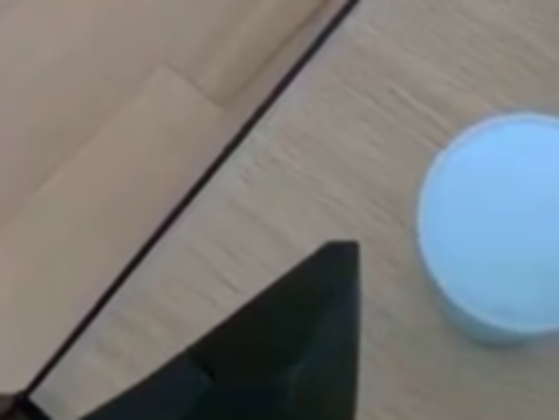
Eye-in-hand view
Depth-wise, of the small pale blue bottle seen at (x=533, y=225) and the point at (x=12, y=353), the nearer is the small pale blue bottle seen at (x=533, y=225).
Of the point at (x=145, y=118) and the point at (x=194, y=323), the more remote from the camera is the point at (x=145, y=118).
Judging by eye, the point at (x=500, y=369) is 15.5 centimeters from the camera.
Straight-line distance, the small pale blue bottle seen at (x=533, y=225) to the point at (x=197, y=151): 13.6 centimeters.
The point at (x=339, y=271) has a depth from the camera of 9.5 centimeters.
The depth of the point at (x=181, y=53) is 22.9 centimeters.
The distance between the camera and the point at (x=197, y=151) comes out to 22.3 centimeters.
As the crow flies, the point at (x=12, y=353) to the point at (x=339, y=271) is 14.5 centimeters.
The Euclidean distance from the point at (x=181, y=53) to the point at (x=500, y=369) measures 11.9 centimeters.
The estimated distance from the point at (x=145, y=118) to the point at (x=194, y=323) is 7.6 centimeters.
